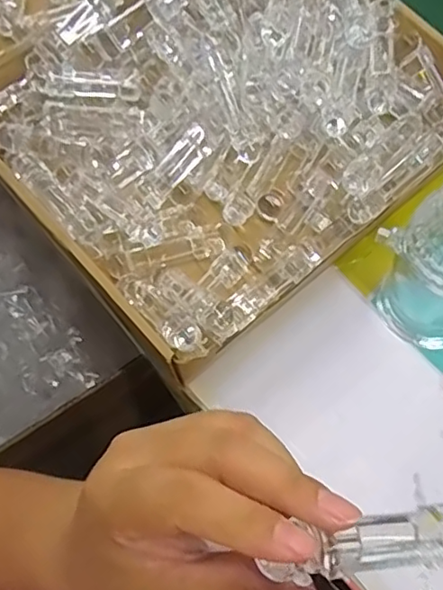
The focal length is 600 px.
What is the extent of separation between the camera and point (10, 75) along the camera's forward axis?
501 mm

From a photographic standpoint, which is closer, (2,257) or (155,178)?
(155,178)

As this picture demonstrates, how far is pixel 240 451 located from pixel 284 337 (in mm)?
258

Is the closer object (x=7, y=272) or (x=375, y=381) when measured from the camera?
(x=375, y=381)

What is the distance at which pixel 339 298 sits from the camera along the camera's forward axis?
44.6 cm

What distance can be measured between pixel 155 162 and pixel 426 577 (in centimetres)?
35.4

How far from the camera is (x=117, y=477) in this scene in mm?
202

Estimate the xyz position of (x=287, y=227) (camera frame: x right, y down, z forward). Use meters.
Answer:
(0.050, -0.049, 0.459)

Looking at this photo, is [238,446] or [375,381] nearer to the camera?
[238,446]

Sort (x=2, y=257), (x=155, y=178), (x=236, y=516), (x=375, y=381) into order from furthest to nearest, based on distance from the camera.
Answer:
(x=2, y=257), (x=155, y=178), (x=375, y=381), (x=236, y=516)

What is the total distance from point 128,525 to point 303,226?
300mm

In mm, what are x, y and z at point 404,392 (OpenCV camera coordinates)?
(131, 70, 418)

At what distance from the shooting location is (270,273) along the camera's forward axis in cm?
43.5

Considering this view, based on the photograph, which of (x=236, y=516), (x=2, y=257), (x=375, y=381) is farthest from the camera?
(x=2, y=257)

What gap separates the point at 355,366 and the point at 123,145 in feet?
0.811

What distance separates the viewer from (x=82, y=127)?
496 mm

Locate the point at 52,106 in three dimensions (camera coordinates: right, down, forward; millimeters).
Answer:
(-126, -139, 490)

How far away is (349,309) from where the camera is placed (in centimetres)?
44.1

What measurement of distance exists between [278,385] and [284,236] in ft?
0.360

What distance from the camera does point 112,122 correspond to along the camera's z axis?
49.1 cm

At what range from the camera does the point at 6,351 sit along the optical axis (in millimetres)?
722

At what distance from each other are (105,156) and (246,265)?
13.2cm

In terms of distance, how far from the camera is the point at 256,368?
0.443 metres
